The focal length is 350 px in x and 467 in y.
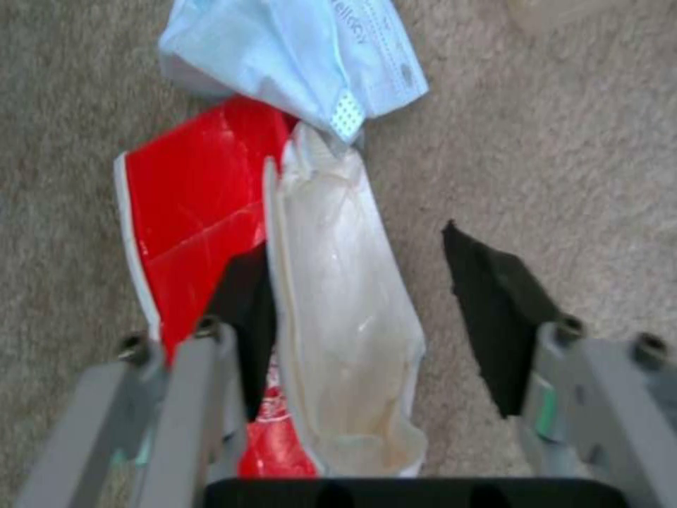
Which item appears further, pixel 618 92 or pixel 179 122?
pixel 179 122

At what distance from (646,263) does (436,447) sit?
0.101 meters

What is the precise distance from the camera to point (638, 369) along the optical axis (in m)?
0.068

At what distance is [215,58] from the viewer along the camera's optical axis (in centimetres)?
11.5

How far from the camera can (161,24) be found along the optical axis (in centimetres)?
15.8

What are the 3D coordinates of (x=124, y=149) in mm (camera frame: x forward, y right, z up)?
(163, -102, 38)

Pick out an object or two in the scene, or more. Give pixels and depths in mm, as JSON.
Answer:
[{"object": "red wrapper", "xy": [190, 211], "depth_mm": 133}, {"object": "bluish tissue", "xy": [297, 63], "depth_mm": 117}]

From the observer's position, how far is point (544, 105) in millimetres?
138

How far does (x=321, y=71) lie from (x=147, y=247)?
8.5cm

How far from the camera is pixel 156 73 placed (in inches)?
6.27

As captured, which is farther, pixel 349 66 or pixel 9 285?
pixel 9 285

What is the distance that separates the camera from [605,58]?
134mm

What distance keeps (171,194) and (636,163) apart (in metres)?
0.183

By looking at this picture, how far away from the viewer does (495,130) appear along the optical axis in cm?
14.1

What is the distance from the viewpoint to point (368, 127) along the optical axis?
5.84 inches

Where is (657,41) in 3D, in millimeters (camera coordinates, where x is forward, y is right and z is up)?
(132, 123, 61)

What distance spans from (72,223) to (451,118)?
0.597ft
